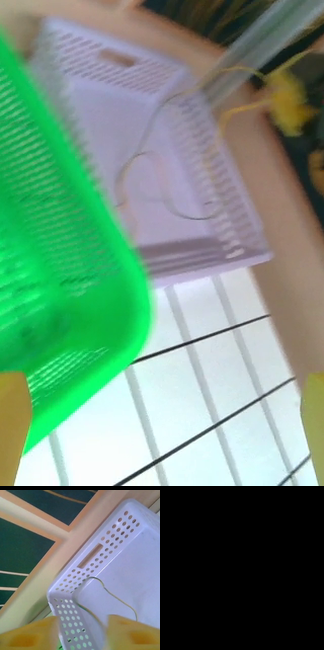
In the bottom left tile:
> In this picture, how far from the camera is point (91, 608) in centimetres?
The depth is 35.5 cm.
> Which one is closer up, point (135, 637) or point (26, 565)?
The nearer one is point (135, 637).
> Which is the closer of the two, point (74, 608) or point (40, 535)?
Closer: point (40, 535)
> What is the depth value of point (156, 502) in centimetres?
Point (156, 502) sits about 32.3 cm away.
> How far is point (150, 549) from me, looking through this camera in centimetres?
The depth is 29.4 cm.
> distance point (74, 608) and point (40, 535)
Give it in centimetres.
Roughly 17.8 cm in a straight line.
